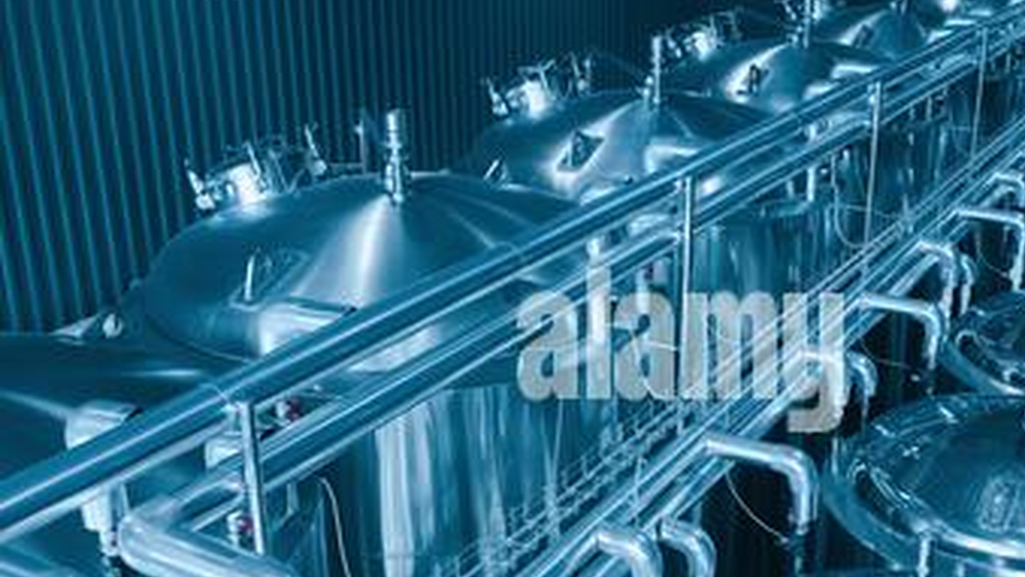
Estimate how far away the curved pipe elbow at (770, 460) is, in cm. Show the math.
Edges: (709, 435), (809, 528)
True size ≈ 23.7 cm
Size in the image = sqrt((809 - 709)^2 + (528 - 435)^2) = 137 px
Focal length ≈ 1230 px
Distance = focal length * true size / size in the image = 1230 * 23.7 / 137 = 212.8 cm
